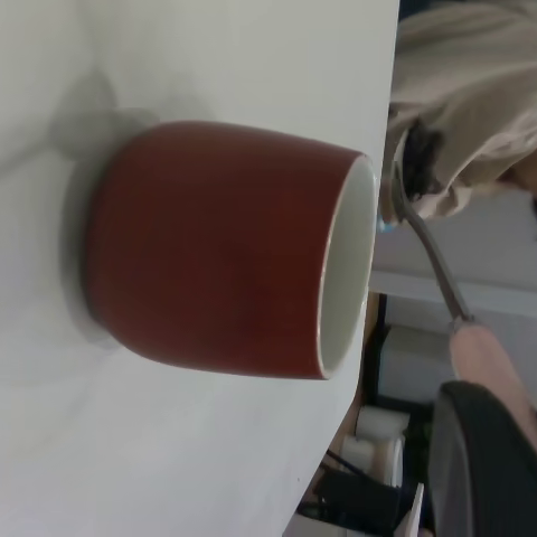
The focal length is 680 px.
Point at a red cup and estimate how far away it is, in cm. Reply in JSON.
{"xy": [231, 235], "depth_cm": 22.2}
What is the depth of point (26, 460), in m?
0.237
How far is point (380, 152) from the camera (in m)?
0.776
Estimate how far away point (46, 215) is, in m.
0.225
